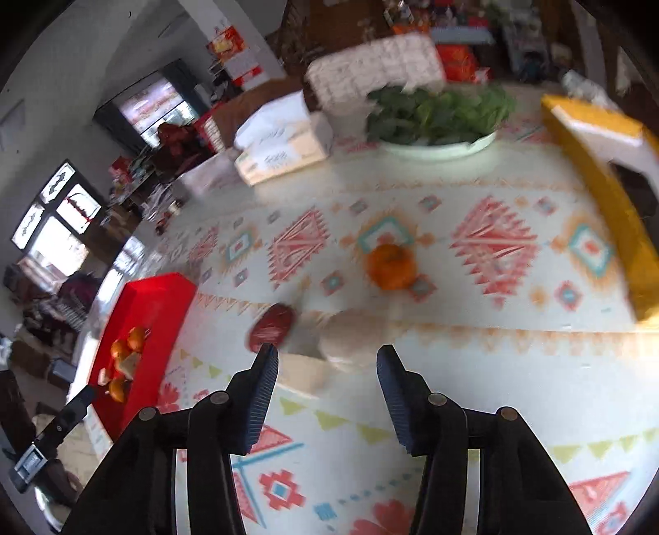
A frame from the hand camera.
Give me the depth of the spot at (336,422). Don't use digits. fourteen centimetres
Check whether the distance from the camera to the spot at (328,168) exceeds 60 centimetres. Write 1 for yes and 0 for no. 0
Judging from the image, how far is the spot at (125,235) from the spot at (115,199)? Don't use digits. seventy-two centimetres
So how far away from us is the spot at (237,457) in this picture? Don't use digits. fifteen centimetres
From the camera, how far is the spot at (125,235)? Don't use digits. three hundred thirty centimetres
